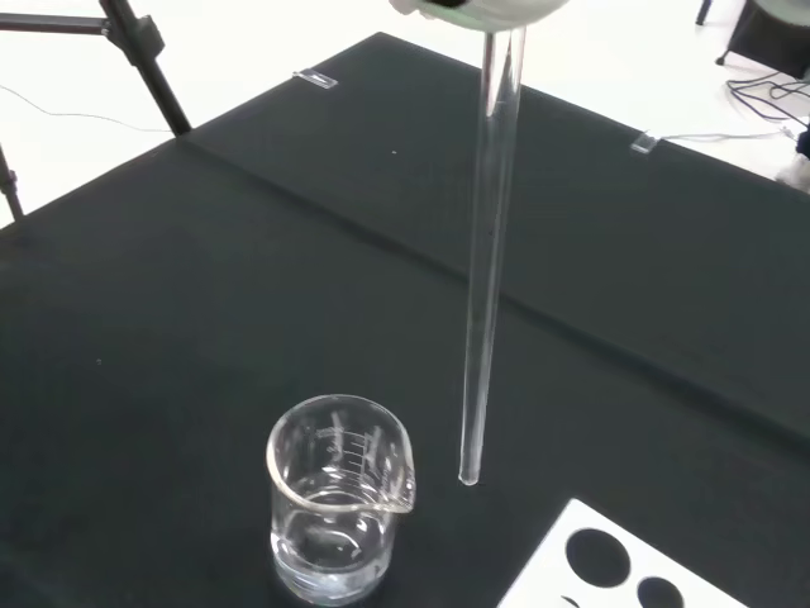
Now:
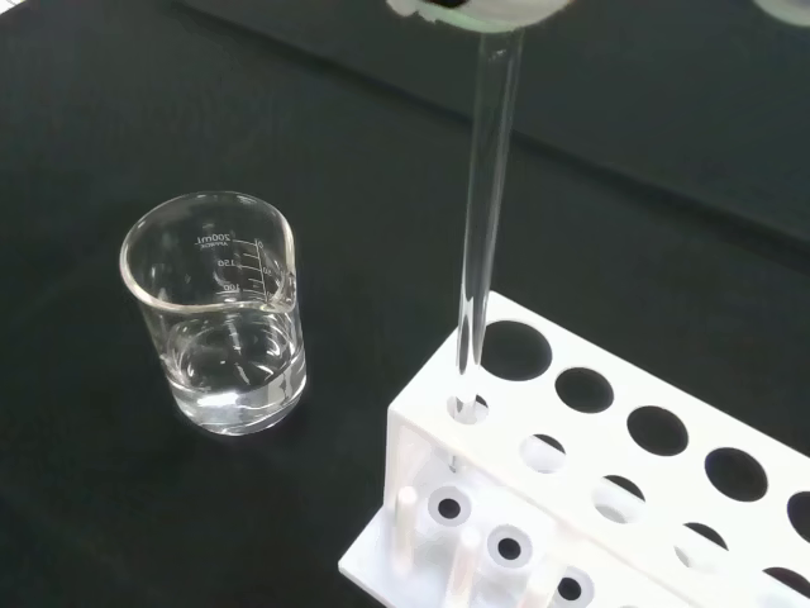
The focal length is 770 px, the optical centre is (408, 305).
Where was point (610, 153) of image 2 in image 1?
[643, 347]
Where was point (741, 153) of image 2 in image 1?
[755, 355]
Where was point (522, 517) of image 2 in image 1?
out of view
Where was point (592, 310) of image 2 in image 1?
[637, 500]
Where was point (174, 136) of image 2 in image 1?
[260, 306]
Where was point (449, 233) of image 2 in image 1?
[507, 415]
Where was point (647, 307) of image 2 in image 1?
[685, 499]
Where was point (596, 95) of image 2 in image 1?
[627, 290]
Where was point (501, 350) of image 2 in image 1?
[586, 555]
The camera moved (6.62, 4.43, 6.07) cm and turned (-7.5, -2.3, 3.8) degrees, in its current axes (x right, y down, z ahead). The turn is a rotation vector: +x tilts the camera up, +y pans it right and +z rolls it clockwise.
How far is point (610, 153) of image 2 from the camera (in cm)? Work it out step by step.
Same point in image 1: (643, 347)
Lens distortion: small
Corrected for the turn = (643, 347) rotated by (7.5, 2.3, -3.8) degrees = (677, 229)
Shift in y = 229 - 153 = 76 px
Pixels from centre = 229 - 305 = -76 px
Depth = (focal length * move down - pixels from centre * move ahead) / shift = (770 * 4.43 - (-76) * 6.07) / 76 = (3411.1 - (-461.32)) / 76 = 3872.42 / 76 = 51.0 cm
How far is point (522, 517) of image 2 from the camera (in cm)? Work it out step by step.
Same point in image 1: out of view, so can't triangulate
Depth: about 34.2 cm
